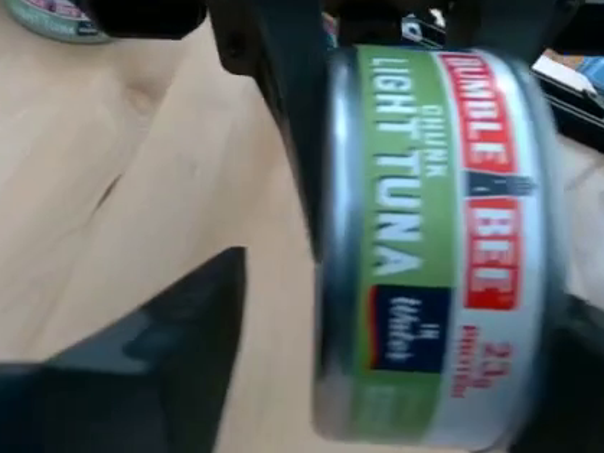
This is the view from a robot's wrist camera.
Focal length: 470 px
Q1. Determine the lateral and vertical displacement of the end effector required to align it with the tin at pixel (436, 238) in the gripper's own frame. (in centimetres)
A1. Right: 1.0 cm, up: 2.5 cm.

